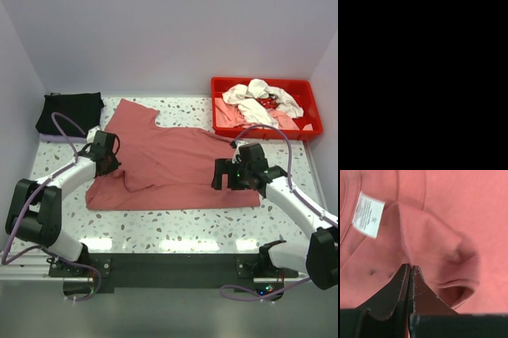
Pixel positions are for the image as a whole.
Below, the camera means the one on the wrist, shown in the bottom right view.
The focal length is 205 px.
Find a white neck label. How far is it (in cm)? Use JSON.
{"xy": [367, 214], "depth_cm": 14.3}
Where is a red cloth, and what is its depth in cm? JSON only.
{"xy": [497, 187], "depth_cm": 17.7}
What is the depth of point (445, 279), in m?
0.18
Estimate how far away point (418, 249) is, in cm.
17.0
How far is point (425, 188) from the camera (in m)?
0.17
